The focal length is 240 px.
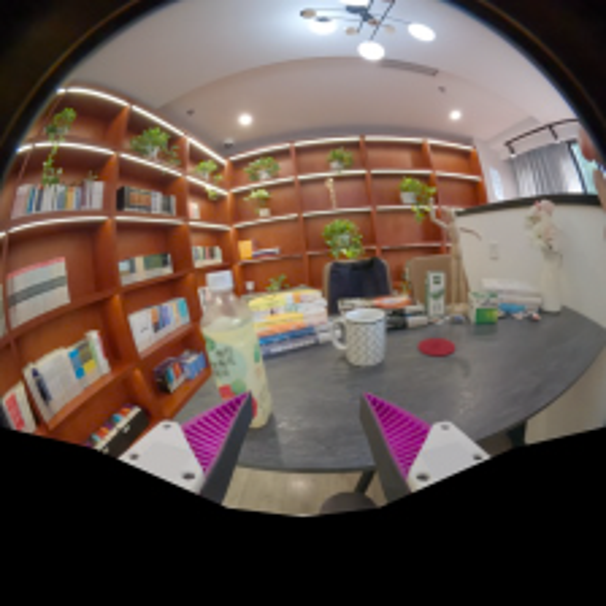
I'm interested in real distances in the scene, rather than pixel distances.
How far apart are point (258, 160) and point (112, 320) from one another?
217.5 cm

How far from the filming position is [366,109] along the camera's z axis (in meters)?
1.736

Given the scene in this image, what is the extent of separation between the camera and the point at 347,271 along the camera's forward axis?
1.239 meters

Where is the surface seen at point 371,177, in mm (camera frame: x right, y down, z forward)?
(771, -1425, 2360)

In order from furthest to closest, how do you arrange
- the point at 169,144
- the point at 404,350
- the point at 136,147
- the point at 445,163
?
1. the point at 445,163
2. the point at 169,144
3. the point at 136,147
4. the point at 404,350

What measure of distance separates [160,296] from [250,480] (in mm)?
1533

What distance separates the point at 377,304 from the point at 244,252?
7.516 ft

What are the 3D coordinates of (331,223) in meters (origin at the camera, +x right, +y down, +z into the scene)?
(0.281, -0.822, 2.375)

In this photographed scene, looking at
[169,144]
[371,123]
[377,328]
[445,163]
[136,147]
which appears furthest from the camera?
[445,163]

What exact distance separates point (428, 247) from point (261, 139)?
2.357 m

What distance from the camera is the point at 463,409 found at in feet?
0.792

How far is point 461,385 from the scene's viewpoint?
29.7cm

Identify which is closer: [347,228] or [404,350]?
[404,350]

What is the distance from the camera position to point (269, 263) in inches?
109.73

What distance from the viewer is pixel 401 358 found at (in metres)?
0.430

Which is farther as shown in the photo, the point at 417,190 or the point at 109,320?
the point at 417,190

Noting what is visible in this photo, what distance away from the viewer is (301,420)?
0.297 m

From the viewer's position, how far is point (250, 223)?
256.6cm

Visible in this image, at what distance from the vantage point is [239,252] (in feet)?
8.867

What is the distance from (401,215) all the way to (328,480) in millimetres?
2615

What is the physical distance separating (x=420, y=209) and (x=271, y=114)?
186.7cm

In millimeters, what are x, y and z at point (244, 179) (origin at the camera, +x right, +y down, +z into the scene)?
(-728, -1485, 2547)

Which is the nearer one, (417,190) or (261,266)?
(417,190)
